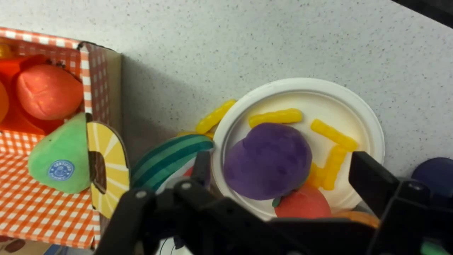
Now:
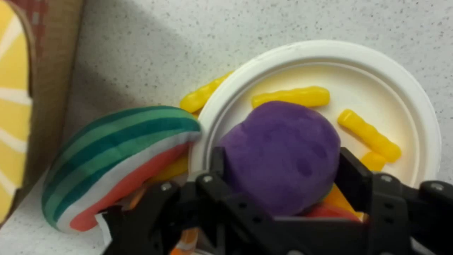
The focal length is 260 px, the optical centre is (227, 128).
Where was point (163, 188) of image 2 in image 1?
on the gripper
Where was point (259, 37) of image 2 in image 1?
[240, 76]
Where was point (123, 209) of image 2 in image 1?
hidden
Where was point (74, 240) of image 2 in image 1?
hidden
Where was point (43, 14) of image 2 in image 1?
[109, 104]
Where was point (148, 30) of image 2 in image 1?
[166, 84]
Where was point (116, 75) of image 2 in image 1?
[151, 115]
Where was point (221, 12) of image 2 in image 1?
[211, 64]
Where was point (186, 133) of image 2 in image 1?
[205, 151]
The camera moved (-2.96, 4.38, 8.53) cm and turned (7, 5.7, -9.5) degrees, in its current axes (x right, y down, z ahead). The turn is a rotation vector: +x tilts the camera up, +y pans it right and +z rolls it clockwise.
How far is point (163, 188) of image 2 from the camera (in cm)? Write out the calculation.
In image 1: it moves with the camera, so can't triangulate
Depth: about 11.1 cm
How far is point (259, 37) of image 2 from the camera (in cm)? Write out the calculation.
In image 1: (240, 76)
Lens distortion: small
Without the rotation = (240, 76) rotated by (-7, -5.7, 9.5) degrees = (220, 109)
Shift in y = 109 - 37 = 72 px
Pixels from centre = 109 - 128 = -19 px
Depth = (focal length * move down - pixels from centre * move ahead) / shift = (260 * 4.38 - (-19) * 8.53) / 72 = (1138.8 - (-162.07)) / 72 = 1300.87 / 72 = 18.1 cm
